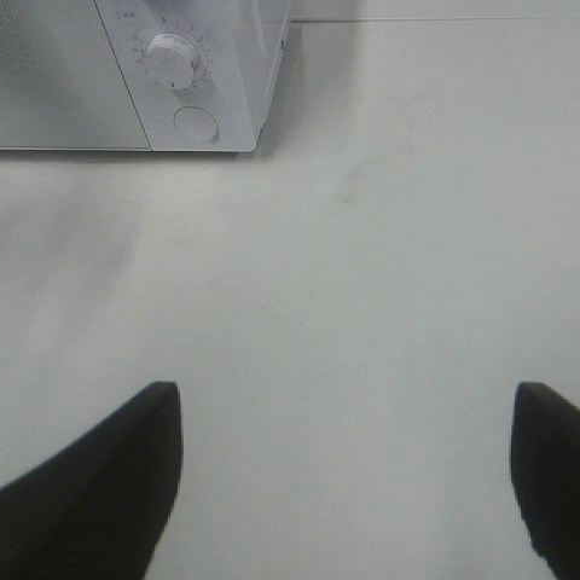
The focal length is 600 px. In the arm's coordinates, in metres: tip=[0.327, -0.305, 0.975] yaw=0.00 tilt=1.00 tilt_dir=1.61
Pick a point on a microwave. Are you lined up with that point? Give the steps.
Microwave: pixel (83, 74)
Where the gripper would land if lowered vertically: below the image
Gap right in the image ~ -0.207 m
Gap up in the image ~ 0.356 m
Image right, in the arm's axes = (cos(yaw), sin(yaw)) = (cos(0.00), sin(0.00)) = (1.000, 0.000)
Image up, in the arm's axes = (-sin(yaw), cos(yaw)) = (0.000, 1.000)
Move = gap right * image right + gap up * image up = -0.207 * (1.000, 0.000) + 0.356 * (0.000, 1.000) = (-0.207, 0.356) m
Goal = tip + move = (0.327, -0.305) + (-0.207, 0.356) = (0.120, 0.051) m
Length of the move = sqrt((-0.207)**2 + 0.356**2) = 0.412 m
Lined up (within 0.02 m)? 0.412 >= 0.02, so no
